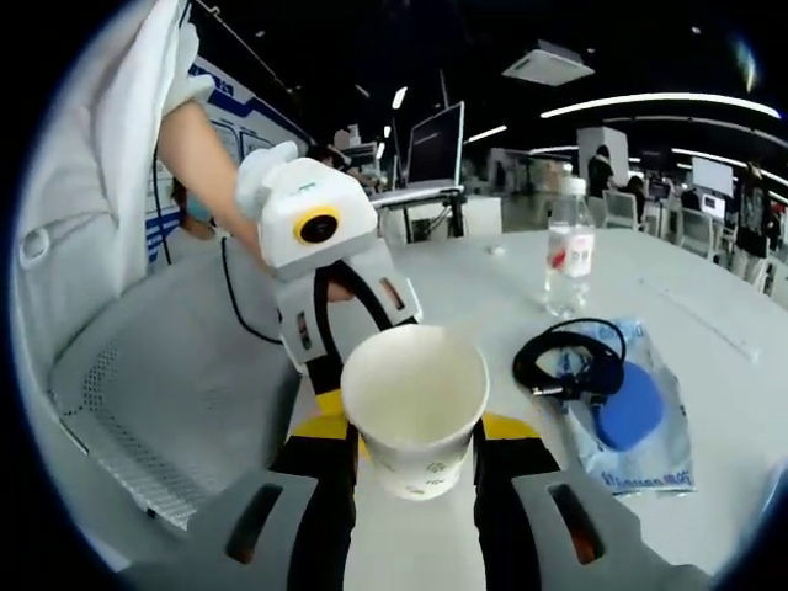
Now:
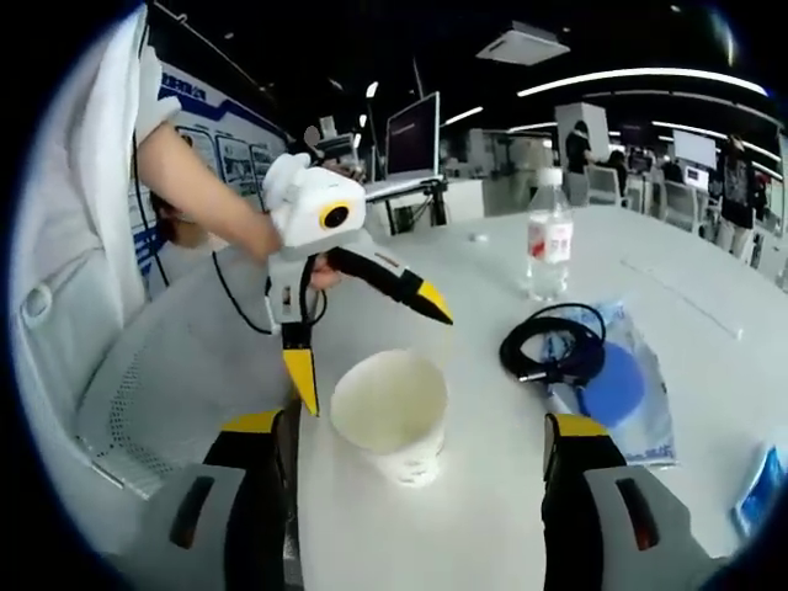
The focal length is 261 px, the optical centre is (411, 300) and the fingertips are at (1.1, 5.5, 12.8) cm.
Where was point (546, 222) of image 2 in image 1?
[567, 233]
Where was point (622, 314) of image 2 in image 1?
[641, 332]
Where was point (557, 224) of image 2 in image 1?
[578, 235]
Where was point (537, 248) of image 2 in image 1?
[557, 258]
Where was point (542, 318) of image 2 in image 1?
[558, 332]
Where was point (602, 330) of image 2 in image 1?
[622, 347]
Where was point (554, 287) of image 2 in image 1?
[572, 302]
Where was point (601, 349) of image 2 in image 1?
[620, 367]
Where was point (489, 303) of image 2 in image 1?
[503, 316]
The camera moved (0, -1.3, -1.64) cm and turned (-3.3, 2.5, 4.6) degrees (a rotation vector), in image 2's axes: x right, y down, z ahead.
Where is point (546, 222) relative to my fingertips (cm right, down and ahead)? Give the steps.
In image 1: (567, 233)
Lens distortion: too large to triangulate
Depth by eye ≈ 27.1 cm
Right of the camera ≈ 16.1 cm
Down from the camera ≈ -9.4 cm
From the fingertips = (right, down, depth) - fingertips = (16.1, -9.4, 27.1) - (1.1, 5.5, 12.8) = (15.0, -14.9, 14.3) cm
Between the fingers? no
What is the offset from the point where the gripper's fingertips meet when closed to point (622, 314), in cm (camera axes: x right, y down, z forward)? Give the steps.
In image 1: (641, 332)
Lens distortion: large, but it mostly cancels out here
Without the rotation = (641, 332) rotated by (3.3, -2.5, -4.6) degrees = (622, 299)
Parallax in y = 299 - 314 = -15 px
Pixels from centre = 299 - 300 = -1 px
Depth = (focal length × move down - pixels from centre × move ahead) / parallax = (261 × (-1.3) - (-1) × (-1.64)) / (-15) = (-339.3 - 1.64) / (-15) = -340.94 / (-15) = 22.7 cm
Right of the camera ≈ 24.3 cm
Down from the camera ≈ 1.6 cm
From the fingertips = (right, down, depth) - fingertips = (24.3, 1.6, 22.7) - (1.1, 5.5, 12.8) = (23.2, -3.9, 9.9) cm
Between the fingers? no
